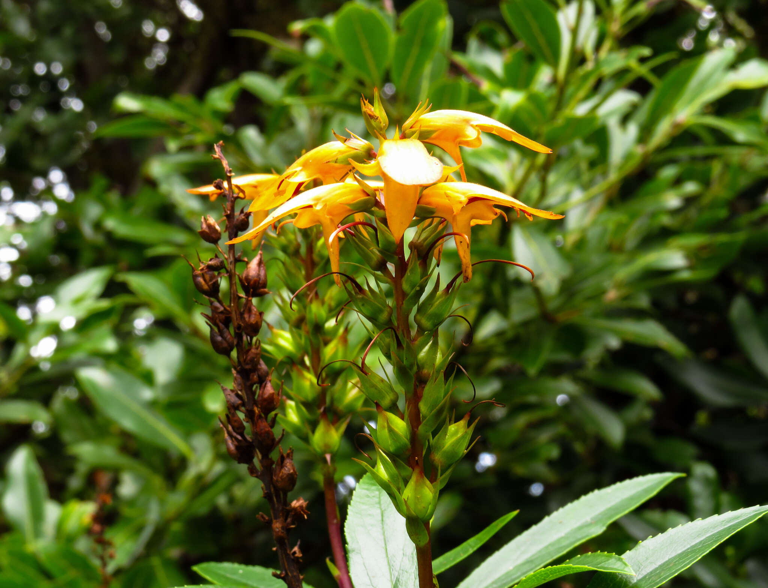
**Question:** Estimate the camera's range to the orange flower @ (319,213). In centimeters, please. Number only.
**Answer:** 21.9

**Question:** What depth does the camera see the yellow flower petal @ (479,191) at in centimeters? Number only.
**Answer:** 21.3

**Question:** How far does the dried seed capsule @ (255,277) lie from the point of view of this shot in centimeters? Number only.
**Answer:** 23.3

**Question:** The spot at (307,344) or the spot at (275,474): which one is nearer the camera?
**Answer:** spot at (275,474)

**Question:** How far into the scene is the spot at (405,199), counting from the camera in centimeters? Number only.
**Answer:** 20.8

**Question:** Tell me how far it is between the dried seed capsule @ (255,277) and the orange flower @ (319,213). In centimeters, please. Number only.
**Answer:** 2.8

